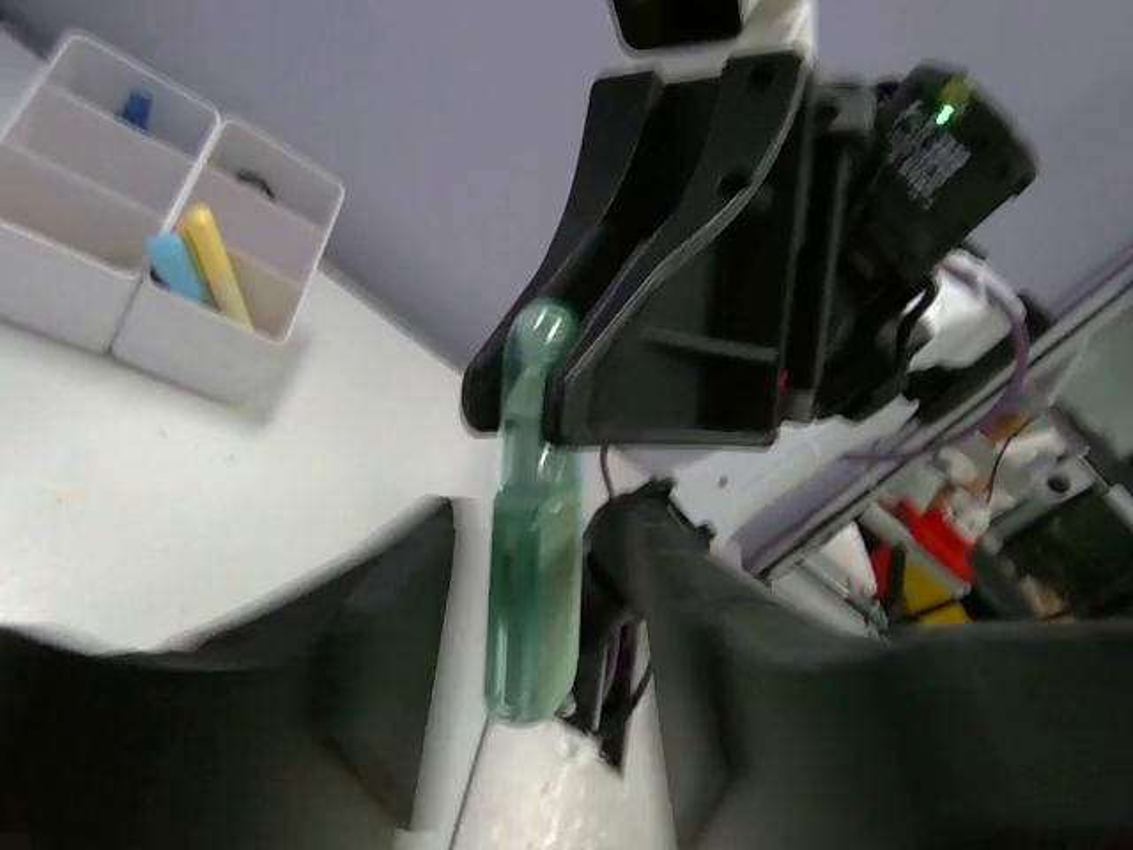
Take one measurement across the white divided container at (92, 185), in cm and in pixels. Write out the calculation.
Real size ≈ 19.5 cm
Edge pixels: (14, 321), (143, 68)
Size in the image = sqrt((143 - 14)^2 + (321 - 68)^2) = 284 px
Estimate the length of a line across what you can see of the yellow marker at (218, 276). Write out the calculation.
Real size ≈ 7.5 cm
Edge pixels: (191, 208), (234, 317)
Size in the image = sqrt((234 - 191)^2 + (317 - 208)^2) = 117 px
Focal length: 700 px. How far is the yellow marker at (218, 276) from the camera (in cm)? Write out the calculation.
Depth = focal length * real size / size in the image = 700 * 7.5 / 117 = 44.9 cm
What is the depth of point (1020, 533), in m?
3.91
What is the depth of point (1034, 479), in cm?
79.9
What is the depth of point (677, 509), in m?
0.50
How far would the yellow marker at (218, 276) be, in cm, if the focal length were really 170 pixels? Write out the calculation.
Depth = focal length * real size / size in the image = 170 * 7.5 / 117 = 10.9 cm
